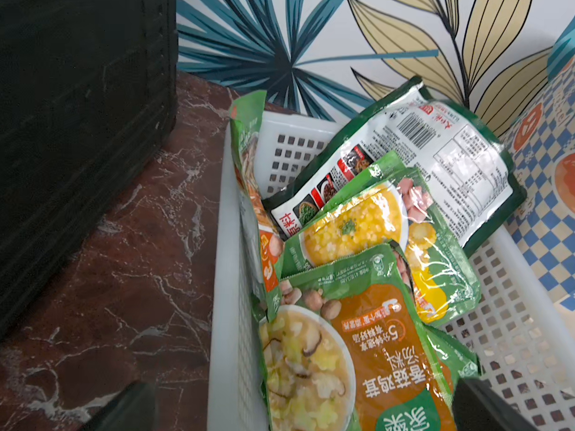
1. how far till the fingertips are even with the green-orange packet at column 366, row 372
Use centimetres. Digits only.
9.0
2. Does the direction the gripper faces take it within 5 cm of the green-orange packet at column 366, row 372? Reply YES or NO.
NO
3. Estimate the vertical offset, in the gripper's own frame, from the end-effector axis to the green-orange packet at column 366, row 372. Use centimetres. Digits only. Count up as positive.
-10.8
